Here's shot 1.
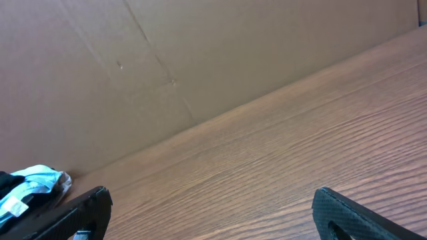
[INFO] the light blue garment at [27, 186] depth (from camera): 539 millimetres
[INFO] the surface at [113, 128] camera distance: 656 millimetres
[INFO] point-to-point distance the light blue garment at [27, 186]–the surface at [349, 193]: 696 millimetres
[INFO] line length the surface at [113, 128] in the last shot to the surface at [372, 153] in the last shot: 633 millimetres
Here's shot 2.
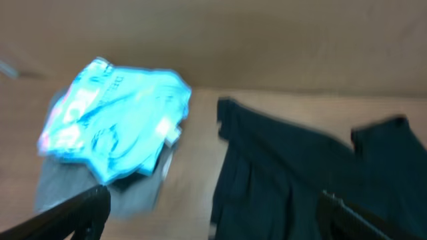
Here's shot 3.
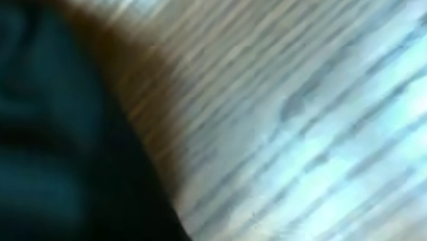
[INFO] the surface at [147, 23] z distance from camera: 140 millimetres
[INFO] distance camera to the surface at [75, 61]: 140 millimetres
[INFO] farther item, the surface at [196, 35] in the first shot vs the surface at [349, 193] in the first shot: the surface at [196, 35] in the first shot
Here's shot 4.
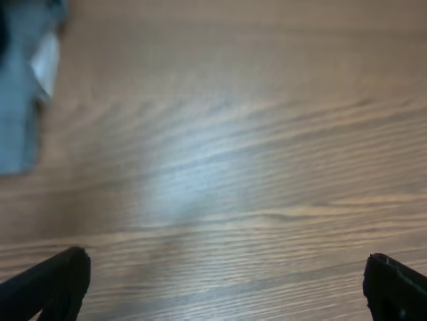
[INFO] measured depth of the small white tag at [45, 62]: 245 millimetres
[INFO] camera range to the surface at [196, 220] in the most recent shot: 294 millimetres
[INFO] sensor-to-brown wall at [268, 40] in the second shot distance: 427 millimetres
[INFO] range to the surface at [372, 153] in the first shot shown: 300 millimetres
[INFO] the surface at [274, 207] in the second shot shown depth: 472 millimetres
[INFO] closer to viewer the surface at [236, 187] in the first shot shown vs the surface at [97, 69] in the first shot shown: the surface at [236, 187] in the first shot shown
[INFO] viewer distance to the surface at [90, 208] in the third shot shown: 158 millimetres
